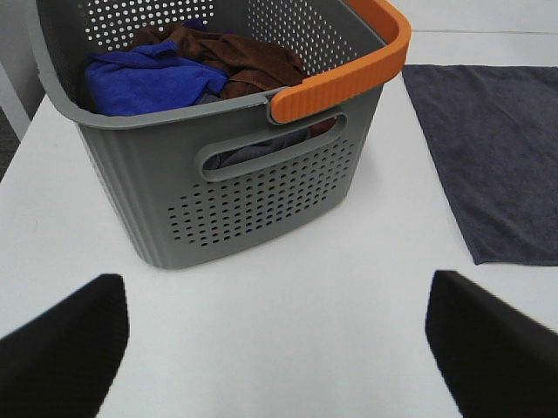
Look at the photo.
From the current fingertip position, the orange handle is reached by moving 1.2 in to the right, 1.3 in up and 7.3 in forward.
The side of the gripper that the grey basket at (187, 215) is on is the left.
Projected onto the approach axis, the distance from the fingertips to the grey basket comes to 8.1 in.
